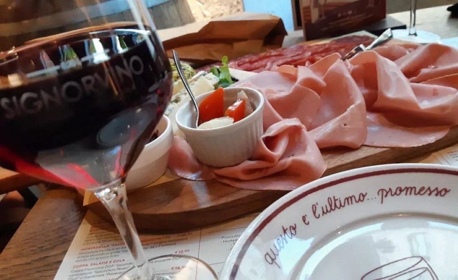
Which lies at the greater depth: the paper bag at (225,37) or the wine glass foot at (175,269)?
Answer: paper bag
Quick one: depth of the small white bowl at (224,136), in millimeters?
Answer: 559
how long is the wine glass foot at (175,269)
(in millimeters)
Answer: 76
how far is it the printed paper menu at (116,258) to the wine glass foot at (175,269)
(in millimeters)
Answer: 62
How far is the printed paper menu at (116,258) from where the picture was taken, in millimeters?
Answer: 515
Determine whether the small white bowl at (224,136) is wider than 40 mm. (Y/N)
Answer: Y
